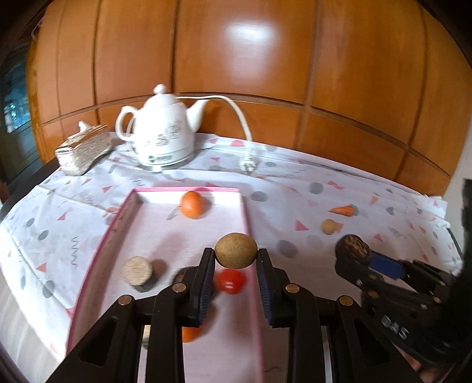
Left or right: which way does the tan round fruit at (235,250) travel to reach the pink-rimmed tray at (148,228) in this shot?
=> left
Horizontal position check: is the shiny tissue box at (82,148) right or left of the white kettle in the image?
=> left
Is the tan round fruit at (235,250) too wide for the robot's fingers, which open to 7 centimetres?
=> No
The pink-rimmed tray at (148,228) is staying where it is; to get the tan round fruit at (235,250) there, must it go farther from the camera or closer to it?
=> farther
